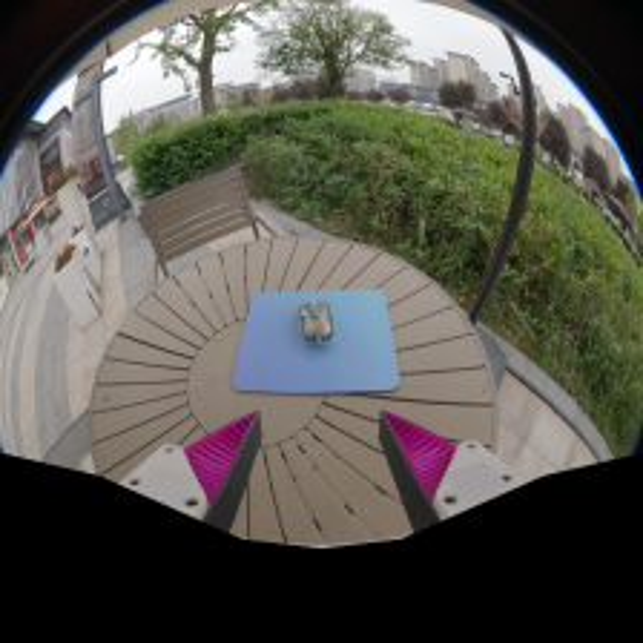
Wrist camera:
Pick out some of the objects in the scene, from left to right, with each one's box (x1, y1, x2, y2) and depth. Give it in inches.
brown slatted chair: [141, 164, 264, 276], 36.2 in
blue mat: [233, 290, 399, 393], 15.7 in
small metallic toy car: [299, 299, 333, 344], 16.4 in

